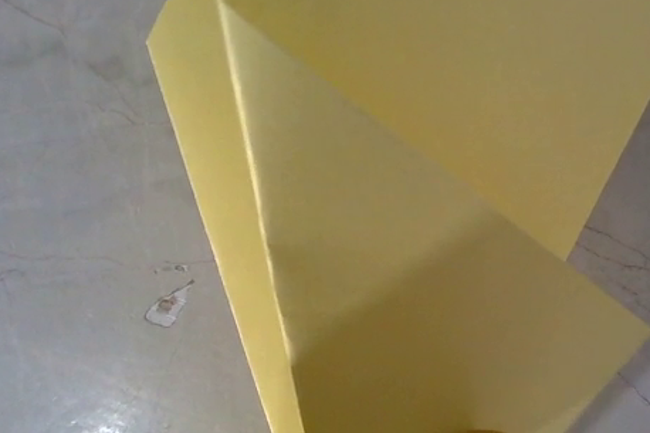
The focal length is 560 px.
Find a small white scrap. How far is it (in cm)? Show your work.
Pixel: (165, 308)
Endpoints: (153, 324), (189, 288)
Apparent size = √((189 − 153)² + (324 − 288)²) = 51 px
Actual size ≈ 1.0 cm
Distance from the camera = focal length × actual size ÷ apparent size = 560 × 1.0 ÷ 51 = 11.0 cm
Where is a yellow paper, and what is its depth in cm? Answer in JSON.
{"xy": [405, 94], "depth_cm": 10.6}
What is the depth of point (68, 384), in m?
0.111
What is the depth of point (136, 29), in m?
0.107
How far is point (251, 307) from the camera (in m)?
0.113
